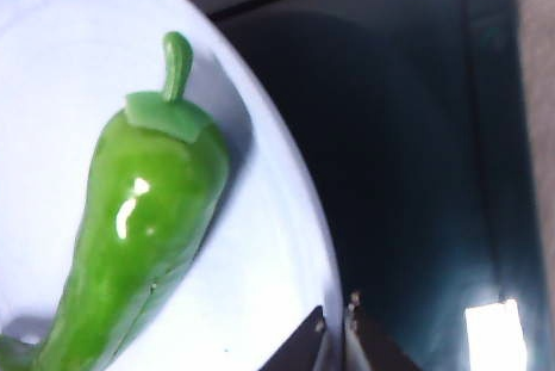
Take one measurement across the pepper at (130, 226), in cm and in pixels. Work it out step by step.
Physical size ~ 3.4 cm
Endpoints: (85, 201), (192, 261)
Size in the image = sqrt((192 - 85)**2 + (261 - 201)**2) = 123 px
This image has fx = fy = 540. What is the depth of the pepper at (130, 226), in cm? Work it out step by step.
Distance from the camera = focal length * physical size / size in the image = 540 * 3.4 / 123 = 14.9 cm
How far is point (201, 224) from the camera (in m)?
0.15
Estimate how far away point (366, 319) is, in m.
0.12
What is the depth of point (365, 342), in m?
0.11
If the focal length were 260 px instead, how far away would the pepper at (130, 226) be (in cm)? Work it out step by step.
Distance from the camera = focal length * physical size / size in the image = 260 * 3.4 / 123 = 7.2 cm
